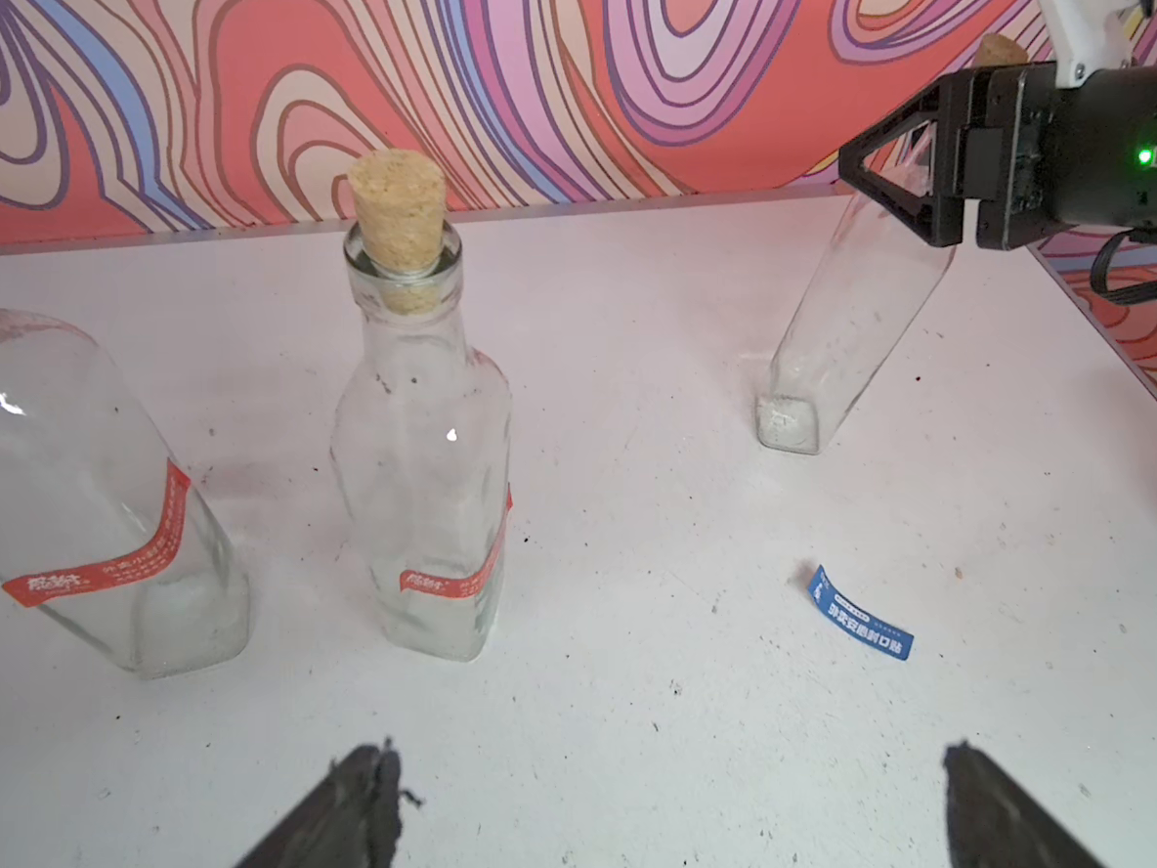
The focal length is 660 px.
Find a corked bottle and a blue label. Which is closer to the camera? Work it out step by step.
Corked bottle: pixel (423, 447), depth ≈ 21.4 cm
Blue label: pixel (860, 626), depth ≈ 43.0 cm
Compare the depths: 21.4 < 43.0
Answer: corked bottle
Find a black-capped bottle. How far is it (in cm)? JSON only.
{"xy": [21, 465], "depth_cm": 19.8}
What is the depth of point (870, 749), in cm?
38.8
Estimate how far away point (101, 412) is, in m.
0.217
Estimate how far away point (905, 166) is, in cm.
33.3
